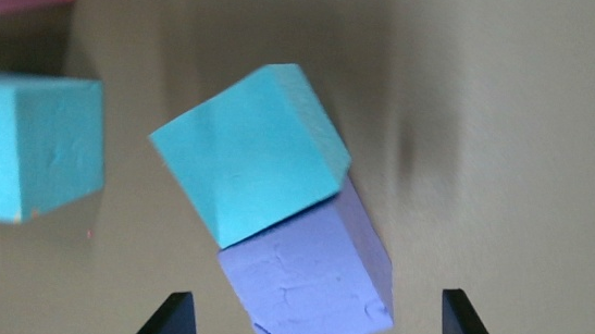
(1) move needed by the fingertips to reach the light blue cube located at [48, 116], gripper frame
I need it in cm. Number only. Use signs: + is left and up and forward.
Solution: [13.1, 6.8, 4.5]
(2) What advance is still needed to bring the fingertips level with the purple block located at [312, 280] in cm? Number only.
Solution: 2.2
